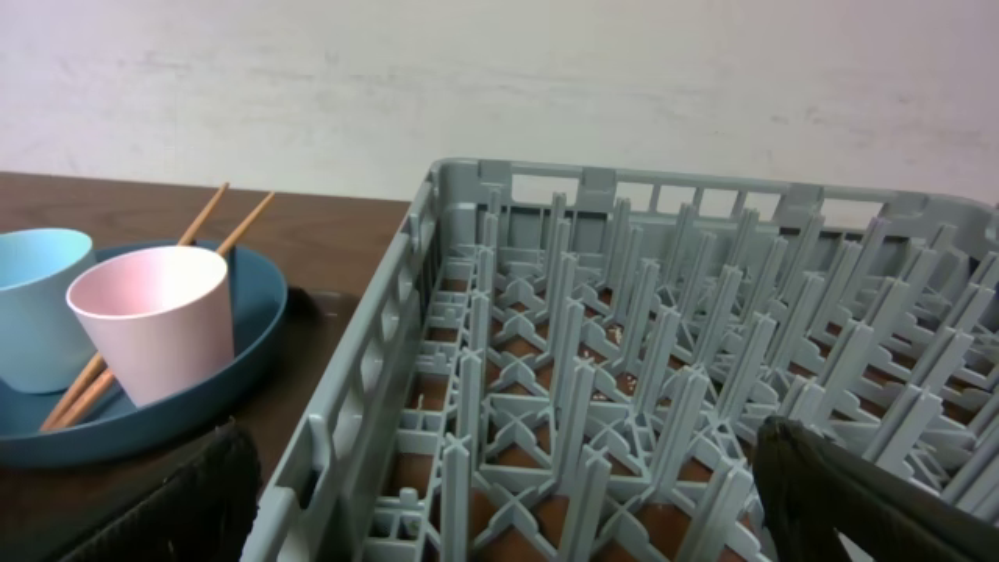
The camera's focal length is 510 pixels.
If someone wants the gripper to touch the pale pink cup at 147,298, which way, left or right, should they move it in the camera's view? left
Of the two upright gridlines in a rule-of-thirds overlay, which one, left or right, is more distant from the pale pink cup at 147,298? right
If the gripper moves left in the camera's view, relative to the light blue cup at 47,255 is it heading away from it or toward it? toward it
